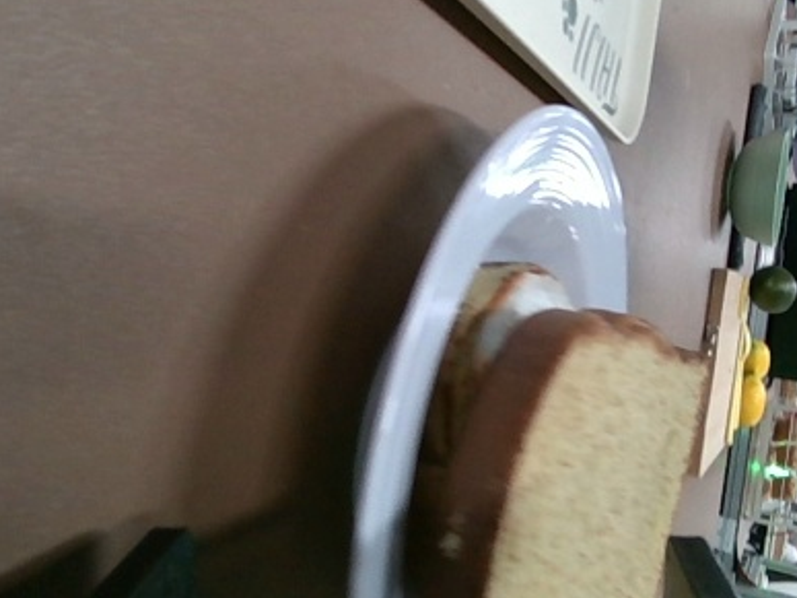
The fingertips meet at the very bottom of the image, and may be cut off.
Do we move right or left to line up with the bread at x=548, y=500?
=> To bring the tool in line with the bread at x=548, y=500, nudge it right.
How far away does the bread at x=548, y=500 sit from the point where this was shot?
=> From where the picture was taken, the bread at x=548, y=500 is about 20.1cm away.
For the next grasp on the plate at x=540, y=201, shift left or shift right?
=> To bring the tool in line with the plate at x=540, y=201, nudge it right.
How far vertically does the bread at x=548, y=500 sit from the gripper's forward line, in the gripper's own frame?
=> The TCP, moving up or down in the tool frame to center on the bread at x=548, y=500, needs to go 0.3cm up.
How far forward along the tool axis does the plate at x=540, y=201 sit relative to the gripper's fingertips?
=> Along the tool axis, the plate at x=540, y=201 sits beyond the tool tip by 9.6cm.
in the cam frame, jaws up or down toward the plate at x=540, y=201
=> The gripper, to aim squarely at the plate at x=540, y=201, must move in the image up.
